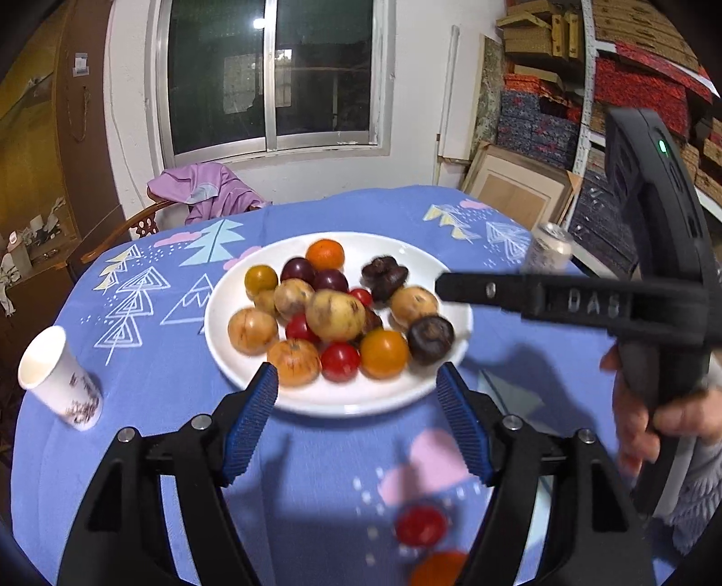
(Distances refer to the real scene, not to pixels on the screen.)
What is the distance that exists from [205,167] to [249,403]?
1.060 m

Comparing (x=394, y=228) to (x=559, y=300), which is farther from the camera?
(x=394, y=228)

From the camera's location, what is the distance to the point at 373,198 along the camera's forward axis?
21.94 inches

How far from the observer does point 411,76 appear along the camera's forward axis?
107.6 cm

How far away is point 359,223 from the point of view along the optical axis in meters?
0.466

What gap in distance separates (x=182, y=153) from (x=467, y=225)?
1365 mm

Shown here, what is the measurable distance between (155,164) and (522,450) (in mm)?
1499

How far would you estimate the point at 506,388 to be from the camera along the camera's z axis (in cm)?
22.1

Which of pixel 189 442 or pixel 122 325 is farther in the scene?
pixel 122 325

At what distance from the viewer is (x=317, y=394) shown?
0.664 ft

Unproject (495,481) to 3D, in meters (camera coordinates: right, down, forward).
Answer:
(0.038, 0.053, 0.058)

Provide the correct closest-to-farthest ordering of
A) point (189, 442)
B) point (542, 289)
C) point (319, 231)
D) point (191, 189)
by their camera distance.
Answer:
1. point (189, 442)
2. point (542, 289)
3. point (319, 231)
4. point (191, 189)

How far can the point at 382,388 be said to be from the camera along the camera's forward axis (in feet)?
0.694

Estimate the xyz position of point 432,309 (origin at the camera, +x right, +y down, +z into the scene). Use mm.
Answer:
(66, 16, 252)

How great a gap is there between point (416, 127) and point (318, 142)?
52.1 cm

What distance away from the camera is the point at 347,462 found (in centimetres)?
17.1

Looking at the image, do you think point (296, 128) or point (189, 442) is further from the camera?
point (296, 128)

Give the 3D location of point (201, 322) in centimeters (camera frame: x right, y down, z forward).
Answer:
(-17.6, 3.2, 27.1)

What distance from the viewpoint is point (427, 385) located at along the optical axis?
0.183 meters

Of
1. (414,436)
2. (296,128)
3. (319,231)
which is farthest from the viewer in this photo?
(296,128)

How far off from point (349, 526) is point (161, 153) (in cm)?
153.4

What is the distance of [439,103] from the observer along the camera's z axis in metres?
1.198

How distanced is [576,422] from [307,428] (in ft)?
0.803
